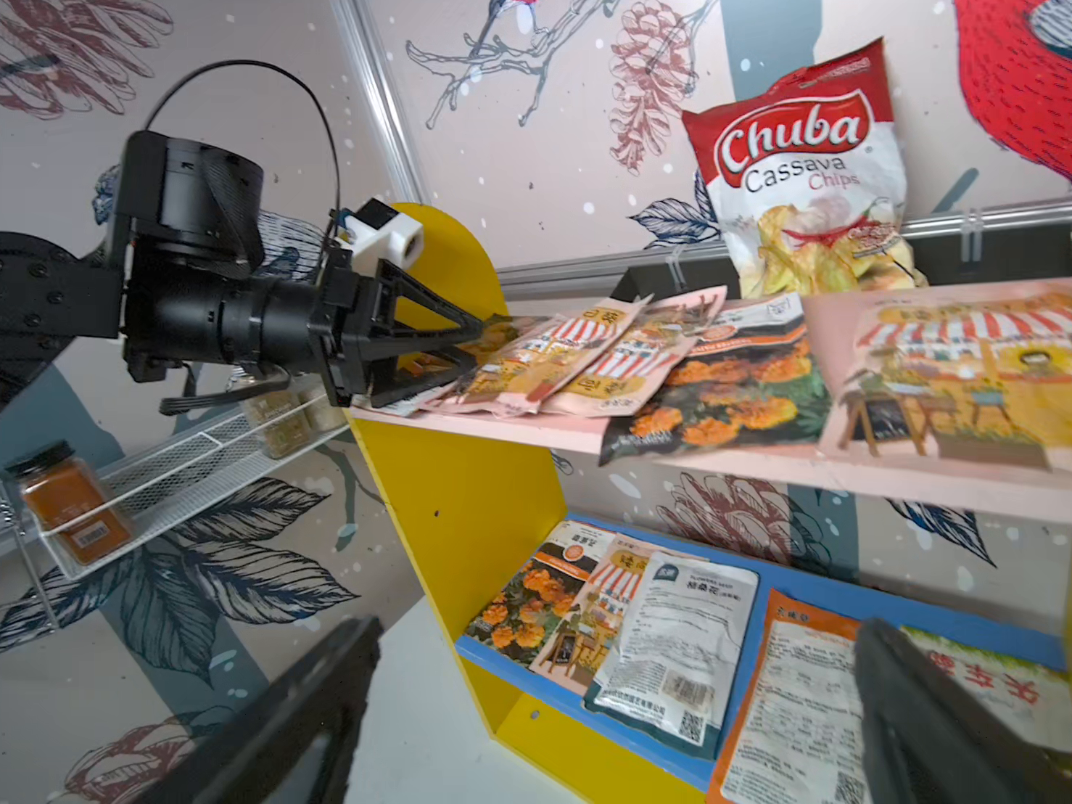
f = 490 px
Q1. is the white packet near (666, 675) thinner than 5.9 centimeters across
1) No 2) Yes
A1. 1) No

